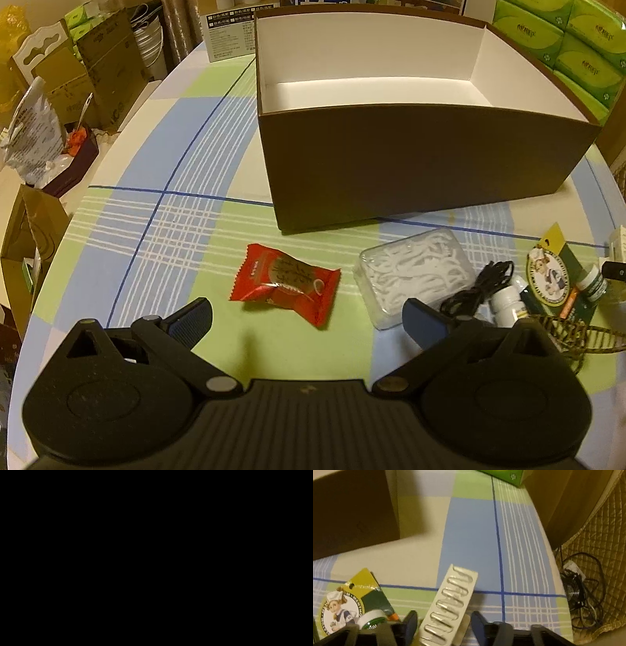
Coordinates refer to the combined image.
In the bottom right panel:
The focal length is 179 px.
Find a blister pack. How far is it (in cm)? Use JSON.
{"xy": [449, 614], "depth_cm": 13.8}
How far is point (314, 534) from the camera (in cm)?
18.1
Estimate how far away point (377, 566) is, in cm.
21.1
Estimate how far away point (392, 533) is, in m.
0.219
